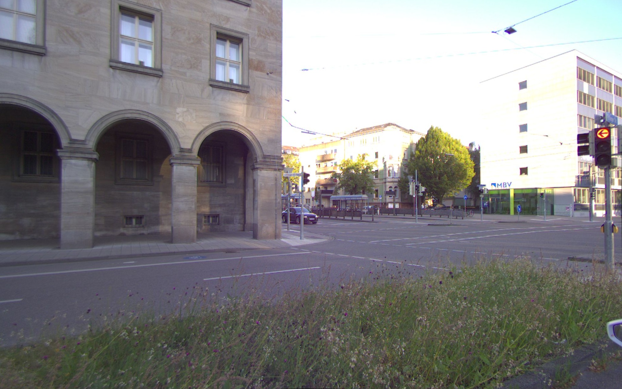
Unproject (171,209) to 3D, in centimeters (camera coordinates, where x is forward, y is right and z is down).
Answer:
(1287, -574, 48)

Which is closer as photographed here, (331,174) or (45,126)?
(45,126)

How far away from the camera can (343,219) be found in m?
30.4

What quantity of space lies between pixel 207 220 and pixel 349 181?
45379 millimetres

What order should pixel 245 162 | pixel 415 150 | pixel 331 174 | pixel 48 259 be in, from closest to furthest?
pixel 48 259
pixel 245 162
pixel 415 150
pixel 331 174

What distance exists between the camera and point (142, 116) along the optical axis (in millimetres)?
12393

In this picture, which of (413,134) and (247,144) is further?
(413,134)

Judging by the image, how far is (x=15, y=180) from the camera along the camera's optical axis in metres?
13.1

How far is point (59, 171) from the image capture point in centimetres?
1107

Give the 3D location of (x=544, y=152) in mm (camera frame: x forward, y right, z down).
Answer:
(48009, 34835, -6350)

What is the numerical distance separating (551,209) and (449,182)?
15.3 meters

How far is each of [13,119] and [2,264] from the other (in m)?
7.38

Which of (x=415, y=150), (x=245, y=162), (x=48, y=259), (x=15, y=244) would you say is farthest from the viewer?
(x=415, y=150)

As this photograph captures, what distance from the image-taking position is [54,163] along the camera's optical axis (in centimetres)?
1375

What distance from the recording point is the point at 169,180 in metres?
13.3

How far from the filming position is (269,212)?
15.0 metres

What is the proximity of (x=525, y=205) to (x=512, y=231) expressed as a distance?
36.7 metres

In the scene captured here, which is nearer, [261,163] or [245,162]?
[261,163]

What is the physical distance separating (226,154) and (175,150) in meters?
4.68

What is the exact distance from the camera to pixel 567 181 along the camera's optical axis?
45.5m

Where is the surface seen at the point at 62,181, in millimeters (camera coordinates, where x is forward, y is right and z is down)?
(11164, -8785, -535)

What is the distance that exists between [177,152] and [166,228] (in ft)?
15.5

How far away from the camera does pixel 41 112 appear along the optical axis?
35.6 ft
